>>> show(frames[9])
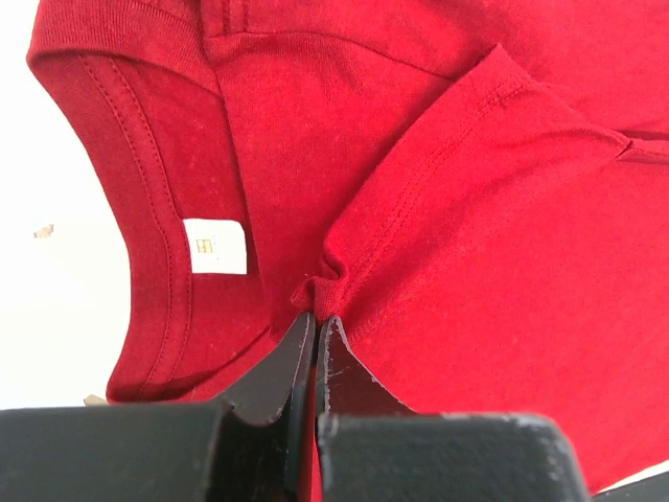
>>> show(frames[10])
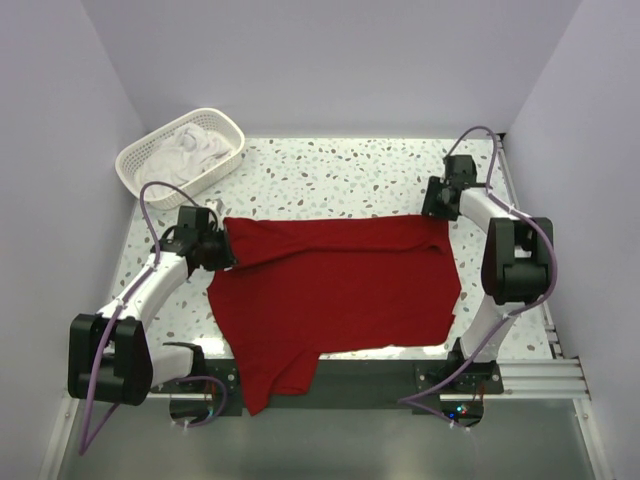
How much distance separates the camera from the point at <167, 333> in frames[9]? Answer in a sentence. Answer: Looking through the camera, the point at <167, 333> in frames[9] is about 7.4 inches away.
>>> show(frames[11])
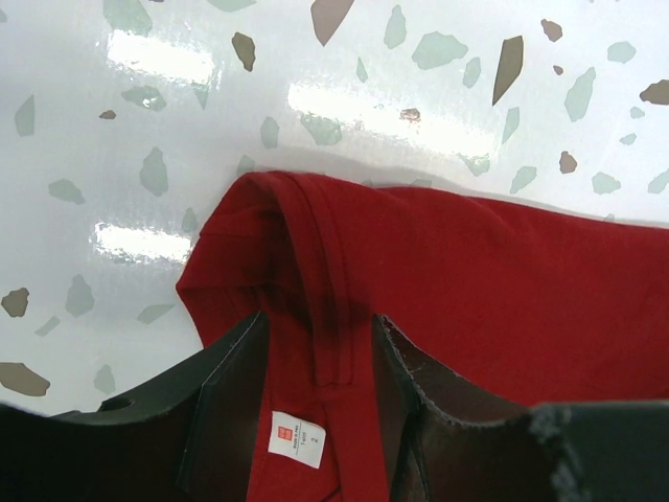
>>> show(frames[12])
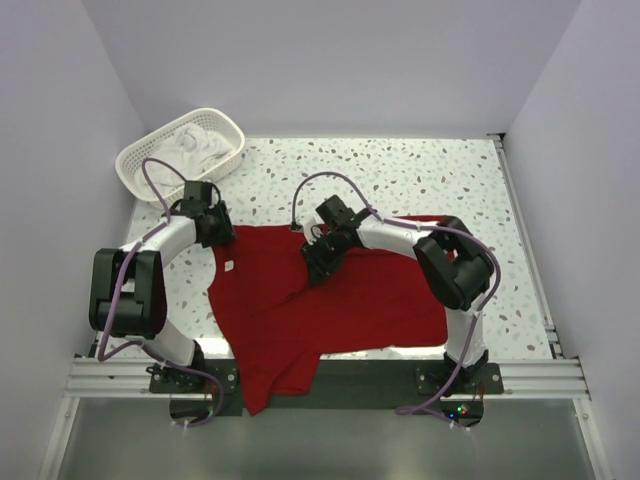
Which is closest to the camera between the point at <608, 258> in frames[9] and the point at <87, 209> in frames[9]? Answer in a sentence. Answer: In the comparison between the point at <608, 258> in frames[9] and the point at <87, 209> in frames[9], the closer to the camera is the point at <87, 209> in frames[9].
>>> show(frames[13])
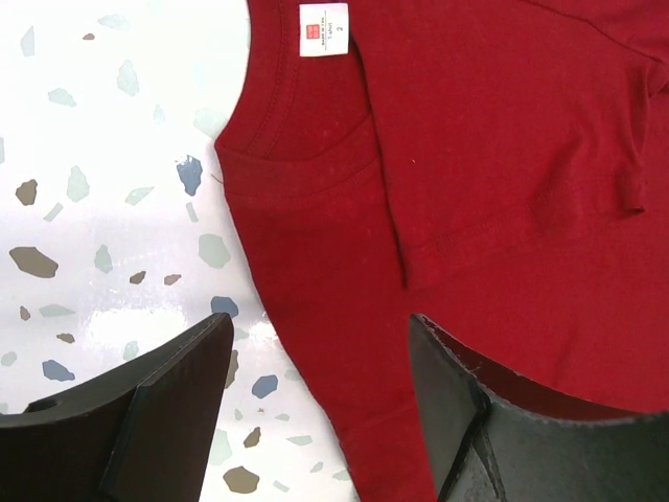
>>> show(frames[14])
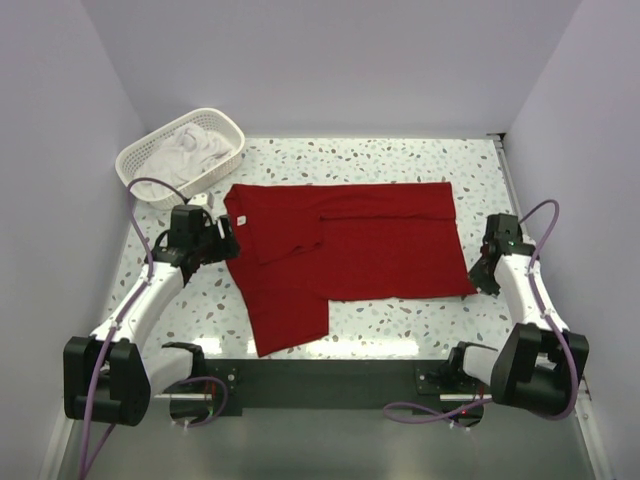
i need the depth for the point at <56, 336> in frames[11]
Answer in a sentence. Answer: From the lens, the point at <56, 336> in frames[11] is about 6.2 inches away.
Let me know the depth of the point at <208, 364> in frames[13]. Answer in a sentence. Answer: Measured from the camera, the point at <208, 364> in frames[13] is 4.7 inches away.
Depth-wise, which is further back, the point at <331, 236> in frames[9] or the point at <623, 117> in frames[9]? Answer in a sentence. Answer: Of the point at <331, 236> in frames[9] and the point at <623, 117> in frames[9], the one farther from the camera is the point at <623, 117> in frames[9].
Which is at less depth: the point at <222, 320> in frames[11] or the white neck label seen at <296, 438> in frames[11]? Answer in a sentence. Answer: Of the point at <222, 320> in frames[11] and the white neck label seen at <296, 438> in frames[11], nearest the camera position is the point at <222, 320> in frames[11].
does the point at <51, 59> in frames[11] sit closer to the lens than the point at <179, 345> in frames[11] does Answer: yes
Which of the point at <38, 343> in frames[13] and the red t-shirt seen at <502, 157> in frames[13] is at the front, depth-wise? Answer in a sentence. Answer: Checking the point at <38, 343> in frames[13] against the red t-shirt seen at <502, 157> in frames[13], the one with less depth is the point at <38, 343> in frames[13].
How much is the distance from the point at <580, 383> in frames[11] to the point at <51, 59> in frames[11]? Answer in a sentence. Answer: Measured point to point, the point at <580, 383> in frames[11] and the point at <51, 59> in frames[11] are 10.4 inches apart.
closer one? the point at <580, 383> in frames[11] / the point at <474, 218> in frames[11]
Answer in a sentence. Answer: Between the point at <580, 383> in frames[11] and the point at <474, 218> in frames[11], the one more in the foreground is the point at <474, 218> in frames[11].
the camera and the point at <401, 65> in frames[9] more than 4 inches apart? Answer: yes
